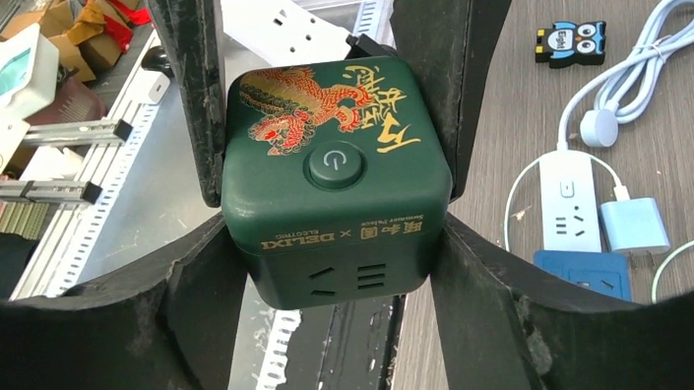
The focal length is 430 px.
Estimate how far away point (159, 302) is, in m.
0.075
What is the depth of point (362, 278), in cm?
12.2
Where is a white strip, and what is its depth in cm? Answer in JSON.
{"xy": [567, 203], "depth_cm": 38.0}
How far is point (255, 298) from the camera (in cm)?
48.2
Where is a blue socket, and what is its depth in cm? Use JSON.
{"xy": [583, 274], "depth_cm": 29.5}
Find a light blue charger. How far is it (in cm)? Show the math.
Position in the image: (633, 225)
Edges: (632, 199), (637, 250)
Size in pixels = √((637 - 632)² + (250 - 199)²) = 51 px
Real size ≈ 4.3 cm
Distance from the camera = focal length × real size / size in pixels = 430 × 4.3 / 51 = 36.3 cm
